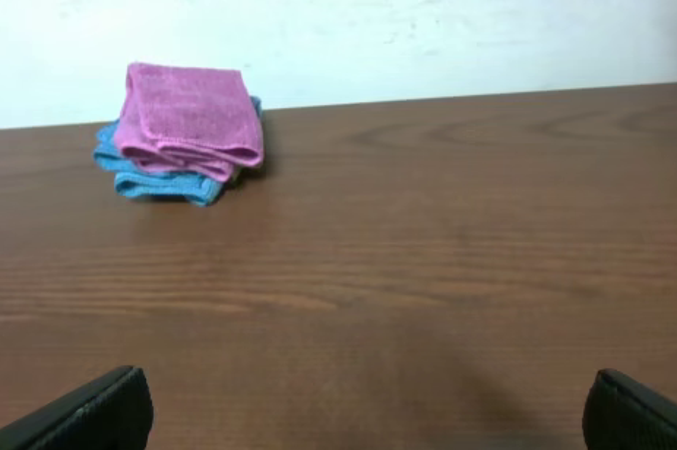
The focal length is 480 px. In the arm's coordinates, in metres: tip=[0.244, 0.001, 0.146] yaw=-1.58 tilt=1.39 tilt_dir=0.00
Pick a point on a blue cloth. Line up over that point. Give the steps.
Blue cloth: pixel (136, 183)
Spot straight below the gripper: below the picture
Error right in the picture ~ -0.220 m
Error up in the picture ~ 0.320 m
Picture right, in the arm's axes = (cos(yaw), sin(yaw)) = (cos(-1.58), sin(-1.58)) = (-0.009, -1.000)
Picture up, in the arm's axes = (-sin(yaw), cos(yaw)) = (1.000, -0.009)
Move = error right * picture right + error up * picture up = -0.220 * (-0.009, -1.000) + 0.320 * (1.000, -0.009) = (0.322, 0.217) m
New position = tip + move = (0.244, 0.001) + (0.322, 0.217) = (0.566, 0.218) m
Length of the move = sqrt(0.322**2 + 0.217**2) = 0.388 m
Lined up already (within 0.02 m)? 0.388 >= 0.02, so no
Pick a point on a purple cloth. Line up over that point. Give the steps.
Purple cloth: pixel (189, 129)
Spot straight below the gripper: below the picture
Error right in the picture ~ -0.159 m
Error up in the picture ~ 0.331 m
Picture right, in the arm's axes = (cos(yaw), sin(yaw)) = (cos(-1.58), sin(-1.58)) = (-0.009, -1.000)
Picture up, in the arm's axes = (-sin(yaw), cos(yaw)) = (1.000, -0.009)
Move = error right * picture right + error up * picture up = -0.159 * (-0.009, -1.000) + 0.331 * (1.000, -0.009) = (0.332, 0.156) m
New position = tip + move = (0.244, 0.001) + (0.332, 0.156) = (0.576, 0.157) m
Length of the move = sqrt(0.332**2 + 0.156**2) = 0.367 m
Lined up already (within 0.02 m)? 0.367 >= 0.02, so no
